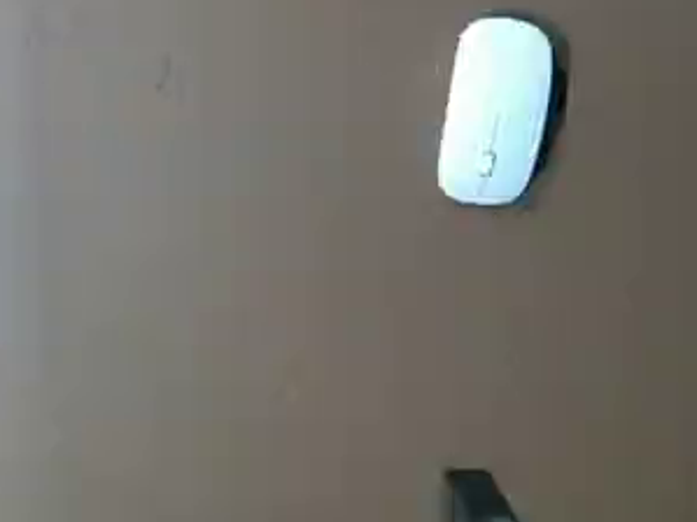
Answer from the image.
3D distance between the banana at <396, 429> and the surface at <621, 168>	Not in this picture.
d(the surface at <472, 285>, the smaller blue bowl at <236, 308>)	Not in frame.
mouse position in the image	<497, 108>
